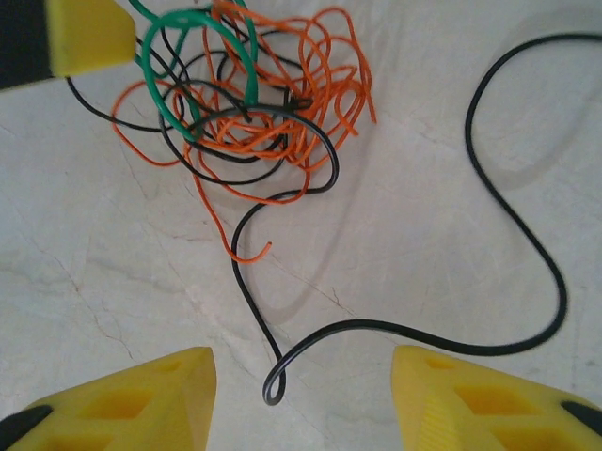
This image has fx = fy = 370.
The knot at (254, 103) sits 14.2 cm from the camera.
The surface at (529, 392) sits 6.6 cm from the camera.
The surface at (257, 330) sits 17.1 cm from the camera.
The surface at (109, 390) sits 7.1 cm from the camera.
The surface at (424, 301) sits 15.0 cm from the camera.
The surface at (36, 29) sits 10.5 cm from the camera.
